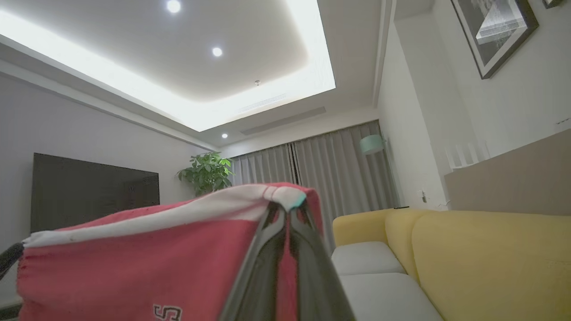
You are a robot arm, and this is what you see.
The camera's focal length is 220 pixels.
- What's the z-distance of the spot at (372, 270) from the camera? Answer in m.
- around 1.40 meters
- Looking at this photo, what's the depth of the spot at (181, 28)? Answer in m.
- around 1.82 meters
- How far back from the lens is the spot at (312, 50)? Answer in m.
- around 2.25 meters
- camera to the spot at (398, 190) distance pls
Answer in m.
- around 3.05 meters
